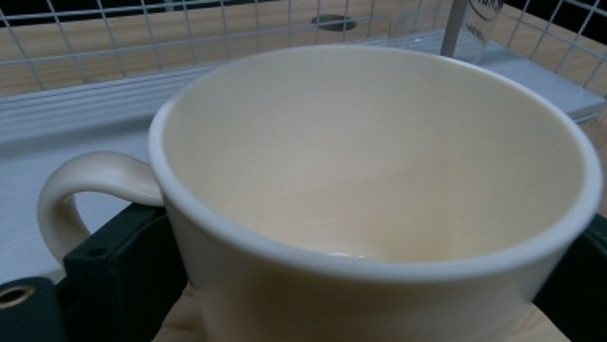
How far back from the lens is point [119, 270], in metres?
0.062
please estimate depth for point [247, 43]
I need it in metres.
0.330
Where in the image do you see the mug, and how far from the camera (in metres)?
[372, 178], 0.125 metres
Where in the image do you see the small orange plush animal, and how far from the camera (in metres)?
Not in frame.
